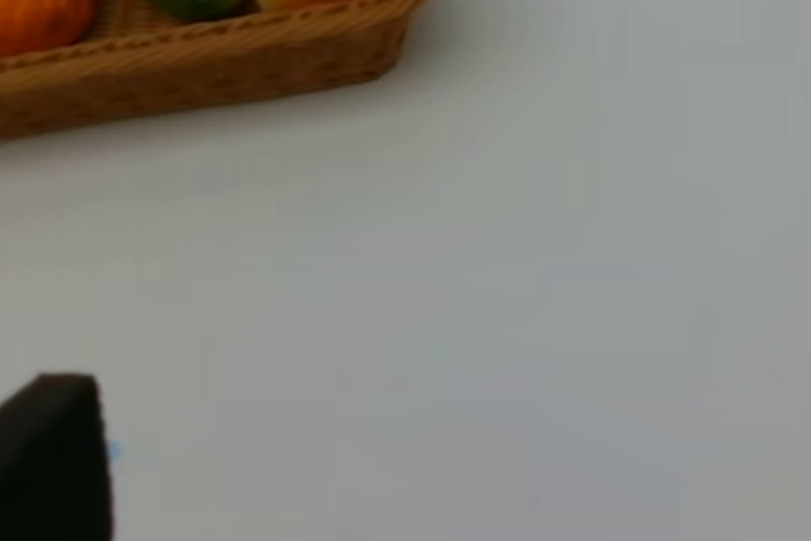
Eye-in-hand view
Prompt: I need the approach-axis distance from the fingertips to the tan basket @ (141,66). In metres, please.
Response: 0.371 metres

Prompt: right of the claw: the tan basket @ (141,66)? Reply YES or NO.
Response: NO

